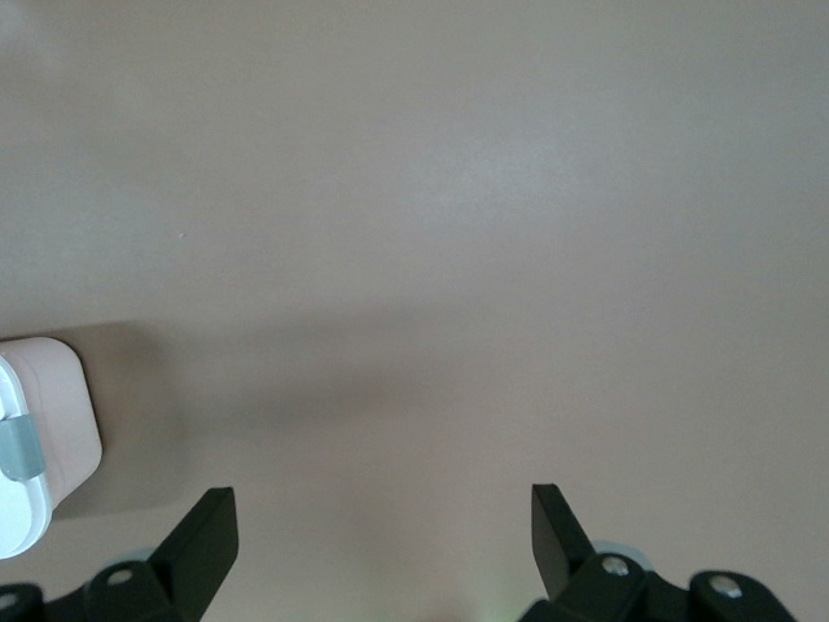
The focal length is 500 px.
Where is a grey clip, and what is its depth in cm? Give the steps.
Pixel: (21, 452)
Endpoints: (22, 416), (22, 481)
Apparent span = 481 - 416 = 65 px
Physical span ≈ 6.5 cm
Depth = focal length × physical span / apparent span = 500 × 6.5 / 65 = 50.0 cm
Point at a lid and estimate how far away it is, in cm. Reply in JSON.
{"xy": [23, 491], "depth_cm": 51.3}
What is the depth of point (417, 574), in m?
0.689
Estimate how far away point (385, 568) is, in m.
0.689
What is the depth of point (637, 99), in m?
0.584
